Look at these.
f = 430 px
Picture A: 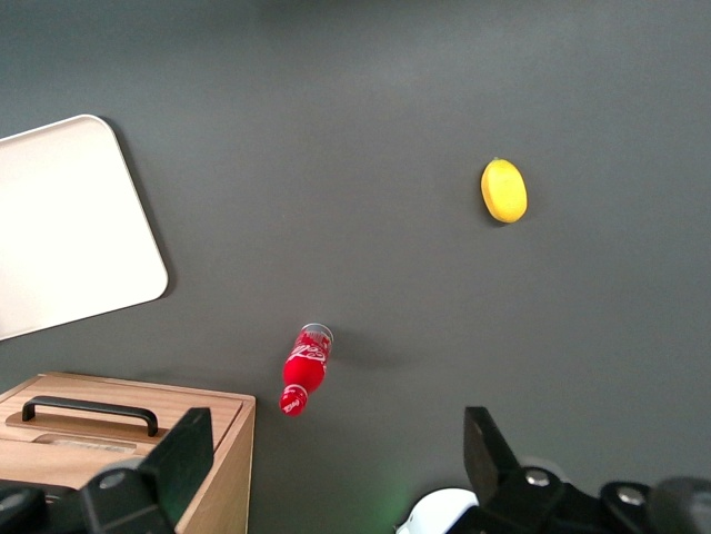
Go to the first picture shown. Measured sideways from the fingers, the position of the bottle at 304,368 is 59 millimetres left.
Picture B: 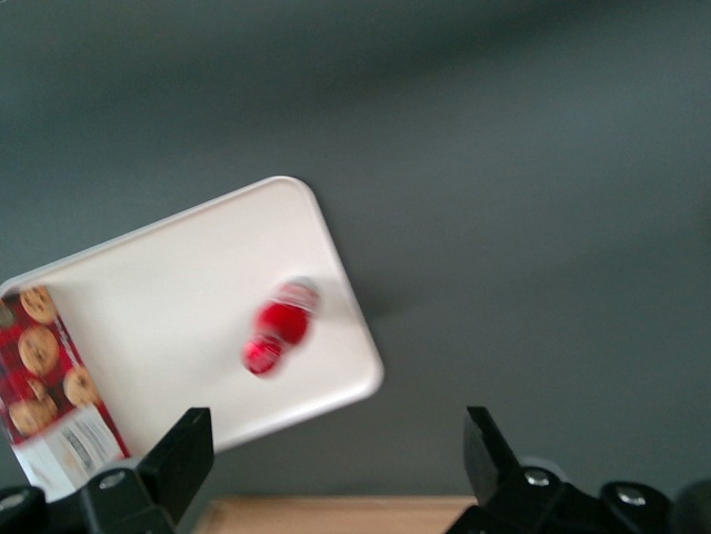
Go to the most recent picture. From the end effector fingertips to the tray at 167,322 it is 400 millimetres.
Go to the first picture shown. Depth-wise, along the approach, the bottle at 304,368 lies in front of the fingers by 352 millimetres.
